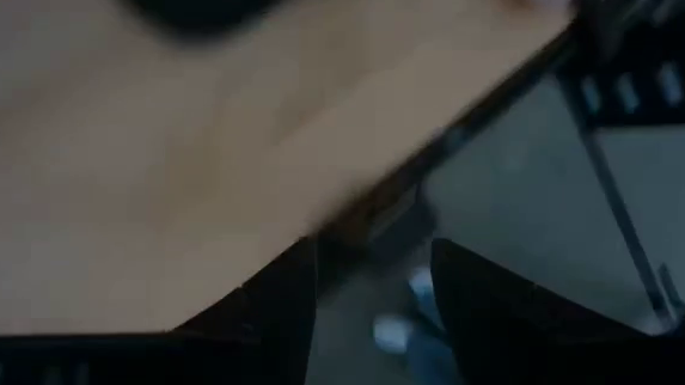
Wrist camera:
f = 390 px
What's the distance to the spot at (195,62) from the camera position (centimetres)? In this image, the depth of the spot at (195,62) is roughly 21.2 centimeters.
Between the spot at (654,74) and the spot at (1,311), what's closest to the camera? Comparing the spot at (654,74) with the spot at (1,311), the nearer to the camera is the spot at (1,311).
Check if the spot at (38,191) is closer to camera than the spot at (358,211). yes
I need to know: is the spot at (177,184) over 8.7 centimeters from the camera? yes
